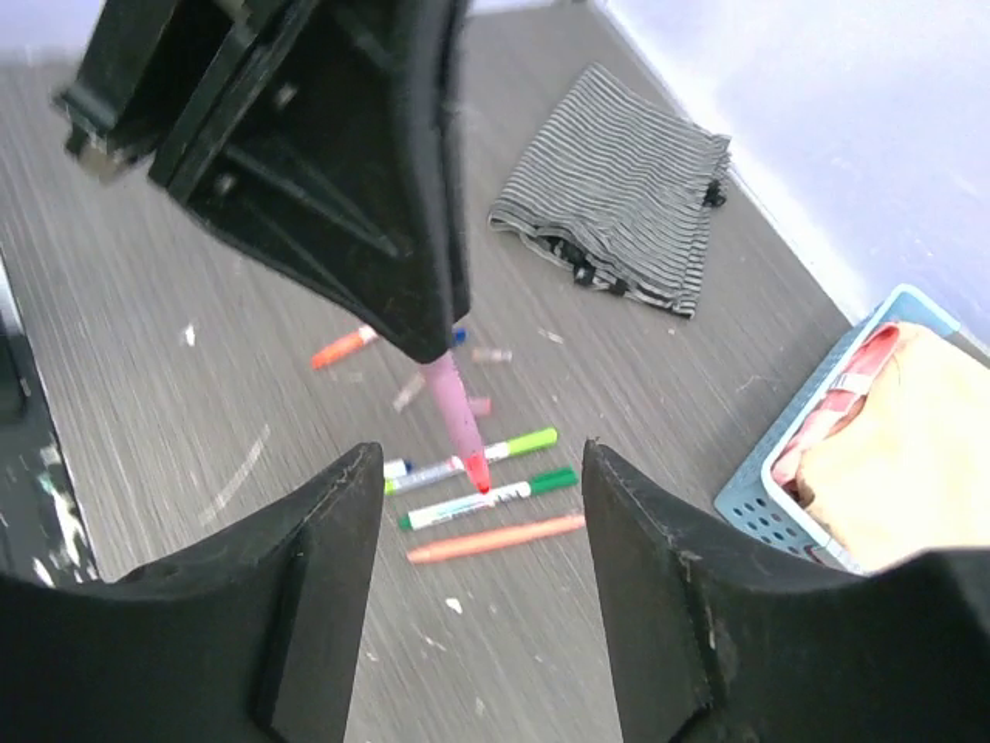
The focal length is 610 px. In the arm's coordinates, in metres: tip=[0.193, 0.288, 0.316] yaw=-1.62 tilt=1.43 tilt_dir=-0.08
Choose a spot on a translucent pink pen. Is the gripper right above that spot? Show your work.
Translucent pink pen: at (441, 375)
Going straight down, the gripper lands at: (381, 639)
Offset right in the picture ≈ -0.005 m (measured in the arm's xy plane; from this camera angle, the point appears right of the landing spot)
Offset up in the picture ≈ 0.040 m
Picture right, in the arm's axes = (cos(yaw), sin(yaw)) = (cos(-1.62), sin(-1.62)) = (-0.049, -0.999)
Picture up, in the arm's axes = (-sin(yaw), cos(yaw)) = (0.999, -0.049)
Move = offset right × picture right + offset up × picture up = -0.005 × (-0.049, -0.999) + 0.040 × (0.999, -0.049) = (0.040, 0.003) m
Goal = tip + move = (0.193, 0.288) + (0.040, 0.003) = (0.233, 0.291) m
Length of the move = √(0.040² + 0.003²) = 0.040 m
Lined up (within 0.02 m)? 0.040 ≥ 0.02, so no
